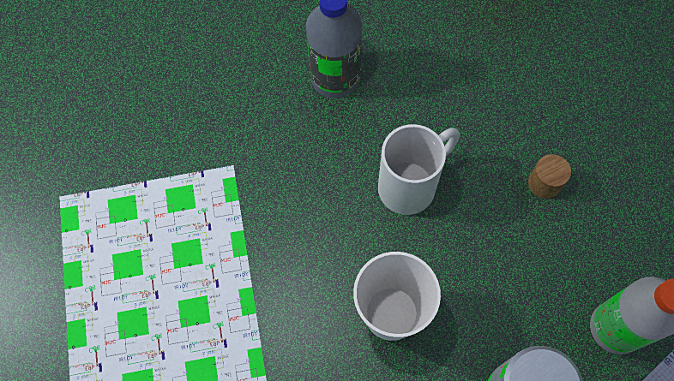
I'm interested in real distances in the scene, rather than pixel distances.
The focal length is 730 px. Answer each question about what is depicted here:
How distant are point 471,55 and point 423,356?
0.388m

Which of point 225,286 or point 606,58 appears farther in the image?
point 606,58

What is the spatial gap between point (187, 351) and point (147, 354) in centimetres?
4.3

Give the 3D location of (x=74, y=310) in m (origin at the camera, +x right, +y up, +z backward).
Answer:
(-0.296, -0.135, -0.823)

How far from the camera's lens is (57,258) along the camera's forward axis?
846 mm

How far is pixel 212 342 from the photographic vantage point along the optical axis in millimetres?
808

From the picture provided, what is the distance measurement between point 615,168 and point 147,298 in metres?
0.570

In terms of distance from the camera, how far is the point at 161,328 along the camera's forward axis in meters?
0.815

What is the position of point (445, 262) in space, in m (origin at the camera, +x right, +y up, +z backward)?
(0.124, -0.082, -0.838)

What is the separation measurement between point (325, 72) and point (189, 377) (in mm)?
378

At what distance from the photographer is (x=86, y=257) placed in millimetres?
846

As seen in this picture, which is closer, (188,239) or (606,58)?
(188,239)

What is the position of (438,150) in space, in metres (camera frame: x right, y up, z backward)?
(0.111, 0.044, -0.797)

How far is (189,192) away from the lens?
0.873 m

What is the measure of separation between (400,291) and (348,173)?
0.157 metres

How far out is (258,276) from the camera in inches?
32.86

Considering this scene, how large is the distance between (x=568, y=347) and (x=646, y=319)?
12.9 cm

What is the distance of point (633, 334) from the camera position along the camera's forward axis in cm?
71.7

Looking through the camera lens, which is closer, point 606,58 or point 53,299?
point 53,299

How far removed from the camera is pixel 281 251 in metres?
0.845

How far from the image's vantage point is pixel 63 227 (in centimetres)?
85.9
